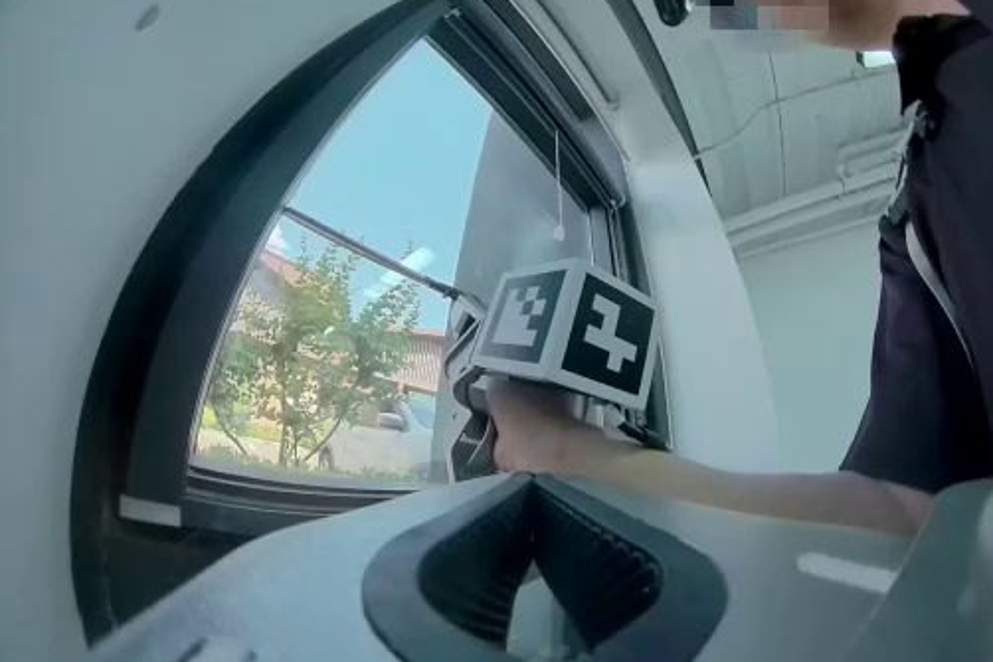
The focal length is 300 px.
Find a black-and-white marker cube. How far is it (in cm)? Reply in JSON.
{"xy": [572, 327], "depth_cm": 13.9}
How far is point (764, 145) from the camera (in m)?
1.438
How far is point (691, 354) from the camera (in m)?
0.628
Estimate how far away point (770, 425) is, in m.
0.472
